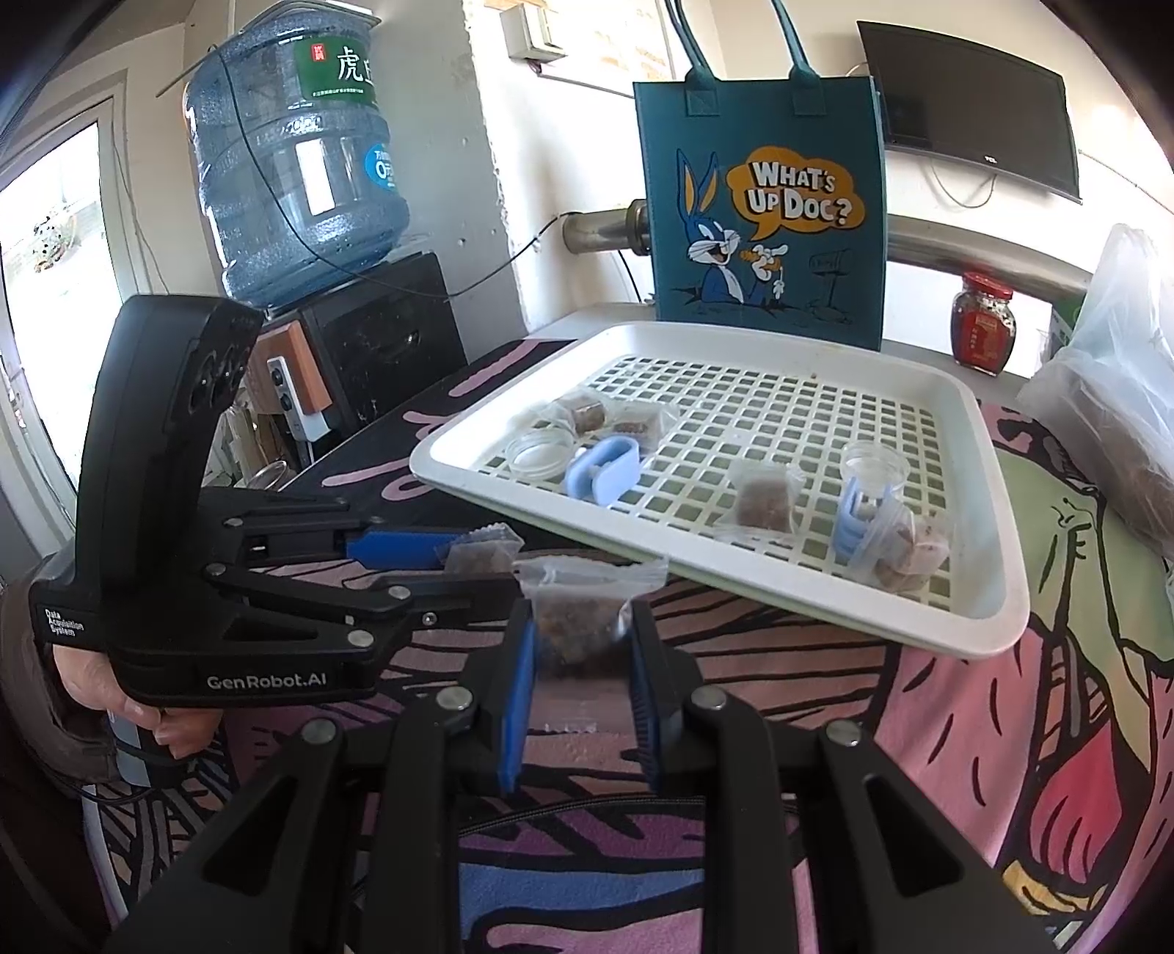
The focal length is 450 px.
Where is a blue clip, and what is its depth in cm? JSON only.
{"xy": [605, 472], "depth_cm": 21.3}
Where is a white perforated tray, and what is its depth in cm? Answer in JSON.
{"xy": [756, 395], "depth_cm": 29.5}
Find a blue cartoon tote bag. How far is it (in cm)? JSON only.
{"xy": [764, 177], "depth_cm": 33.8}
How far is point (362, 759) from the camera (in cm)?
6.3
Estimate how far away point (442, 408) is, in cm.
38.2
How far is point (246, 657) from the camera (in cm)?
8.0
